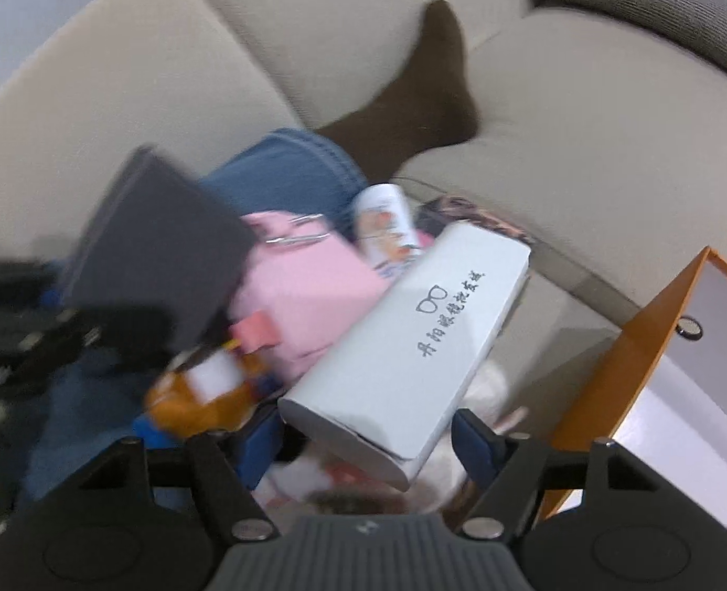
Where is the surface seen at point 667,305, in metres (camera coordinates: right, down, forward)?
(0.164, 0.001, 0.168)

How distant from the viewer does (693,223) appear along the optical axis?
0.267 meters

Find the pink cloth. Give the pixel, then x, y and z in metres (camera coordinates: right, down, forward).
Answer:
(302, 289), at (-0.031, -0.003, 0.202)

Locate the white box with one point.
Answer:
(407, 337)

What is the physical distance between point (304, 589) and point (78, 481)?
0.175ft

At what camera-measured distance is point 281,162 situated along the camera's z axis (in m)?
0.289

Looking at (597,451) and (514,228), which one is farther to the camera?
(514,228)

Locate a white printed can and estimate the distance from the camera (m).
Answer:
[386, 221], 0.284 m

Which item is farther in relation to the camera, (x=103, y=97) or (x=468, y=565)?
(x=103, y=97)

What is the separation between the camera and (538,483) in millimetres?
71

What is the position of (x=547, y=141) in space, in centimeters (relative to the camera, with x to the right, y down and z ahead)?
(18.1, -15.6, 34.3)

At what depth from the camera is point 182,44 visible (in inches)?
10.74

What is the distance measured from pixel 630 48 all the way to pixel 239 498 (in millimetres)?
662

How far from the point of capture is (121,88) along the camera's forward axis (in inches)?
10.15

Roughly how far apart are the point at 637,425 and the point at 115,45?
0.509m

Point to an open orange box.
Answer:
(633, 347)

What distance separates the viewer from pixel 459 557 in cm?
4.7

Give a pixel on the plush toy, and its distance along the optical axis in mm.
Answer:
(208, 389), 190 mm

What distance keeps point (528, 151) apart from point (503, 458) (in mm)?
333

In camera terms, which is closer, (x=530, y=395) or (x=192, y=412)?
(x=192, y=412)

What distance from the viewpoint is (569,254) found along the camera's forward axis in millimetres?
285

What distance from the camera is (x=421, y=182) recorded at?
1.164 feet
